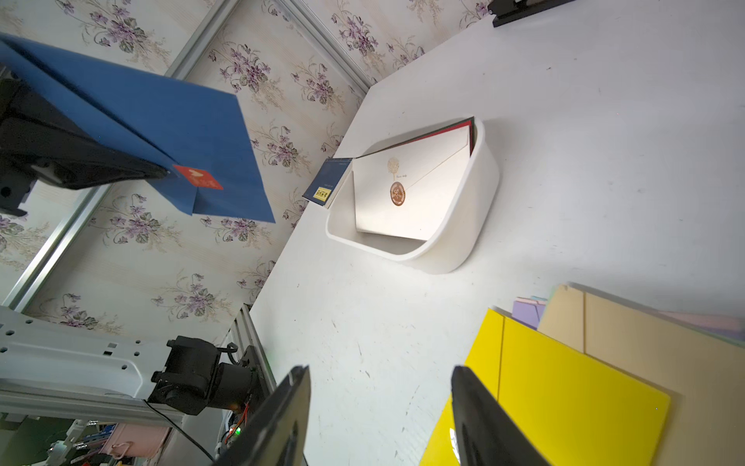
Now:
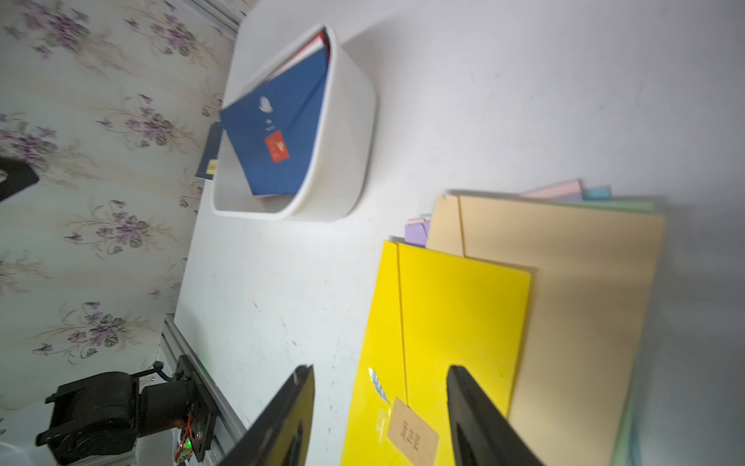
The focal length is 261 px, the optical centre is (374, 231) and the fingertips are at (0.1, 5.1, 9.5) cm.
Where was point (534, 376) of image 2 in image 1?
out of view
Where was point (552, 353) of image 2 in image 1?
out of view
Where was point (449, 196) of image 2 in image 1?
[572, 289]
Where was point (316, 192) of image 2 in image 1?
[435, 248]
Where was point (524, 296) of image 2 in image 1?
[659, 419]
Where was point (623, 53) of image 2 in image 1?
out of view
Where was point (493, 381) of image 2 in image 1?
out of view
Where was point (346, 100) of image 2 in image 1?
[478, 178]
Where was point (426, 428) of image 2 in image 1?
out of view
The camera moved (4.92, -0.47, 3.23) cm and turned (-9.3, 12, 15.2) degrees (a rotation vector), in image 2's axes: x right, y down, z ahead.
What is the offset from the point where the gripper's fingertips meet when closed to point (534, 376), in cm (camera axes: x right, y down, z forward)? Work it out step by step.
Match in image 1: out of view, so can't triangulate
Depth by eye ~ 13.8 cm
Right of the camera ~ 8.4 cm
Down from the camera ~ 7.1 cm
Offset = (right, down, depth) - fingertips = (8.4, 7.1, 13.8) - (0.1, 5.1, 9.5) = (8.3, 2.0, 4.3) cm
Between the fingers? no
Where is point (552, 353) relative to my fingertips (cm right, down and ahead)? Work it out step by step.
Match in image 1: out of view, so can't triangulate
Depth by eye ~ 13.5 cm
Right of the camera ~ 9.2 cm
Down from the camera ~ 5.9 cm
Offset = (right, down, depth) - fingertips = (9.2, 5.9, 13.5) - (0.1, 5.1, 9.5) = (9.1, 0.8, 4.0) cm
Between the fingers? no
